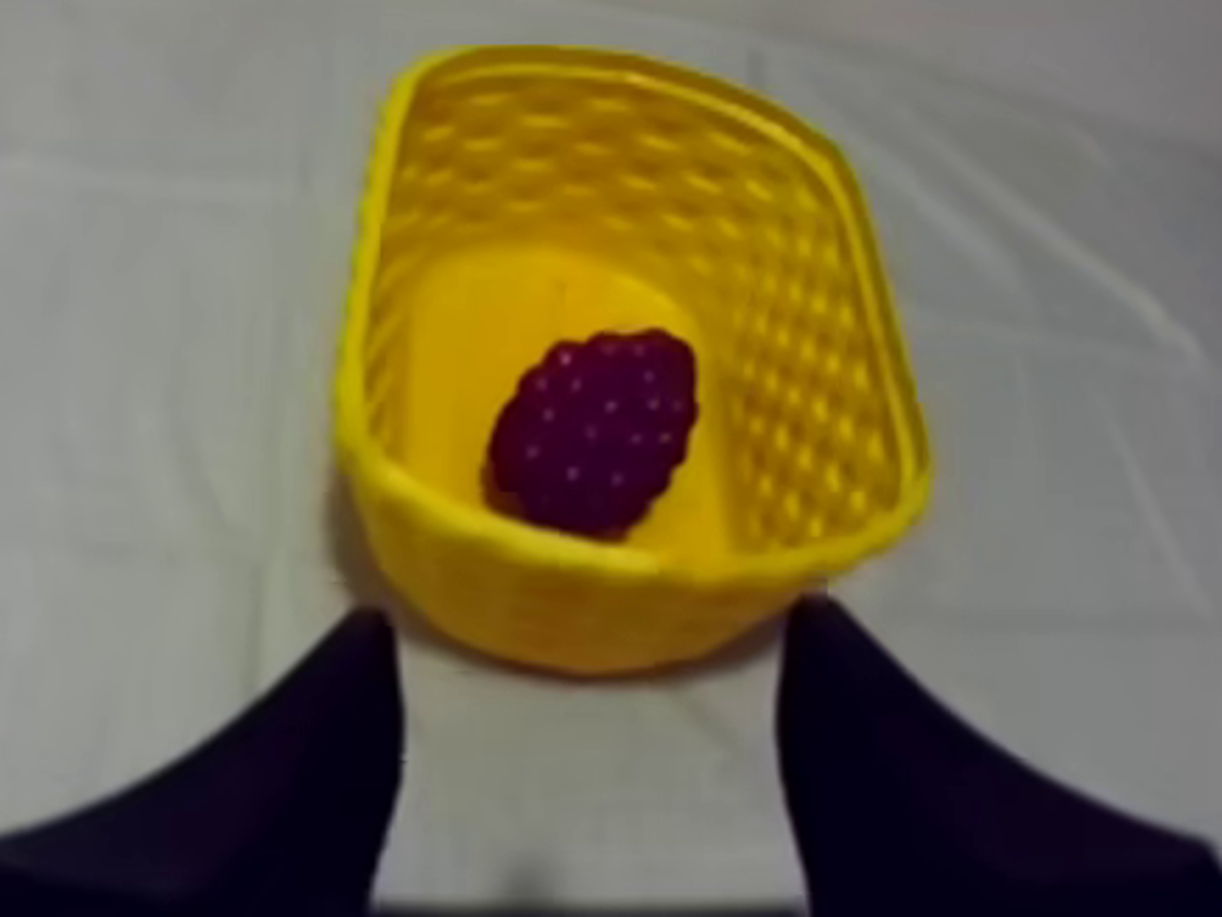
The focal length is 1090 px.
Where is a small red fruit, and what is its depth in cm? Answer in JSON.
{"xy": [588, 448], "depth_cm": 37.0}
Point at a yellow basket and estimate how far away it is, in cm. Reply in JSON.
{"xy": [608, 197], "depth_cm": 44.5}
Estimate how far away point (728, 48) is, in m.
0.603
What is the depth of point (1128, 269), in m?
0.595
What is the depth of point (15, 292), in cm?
38.6
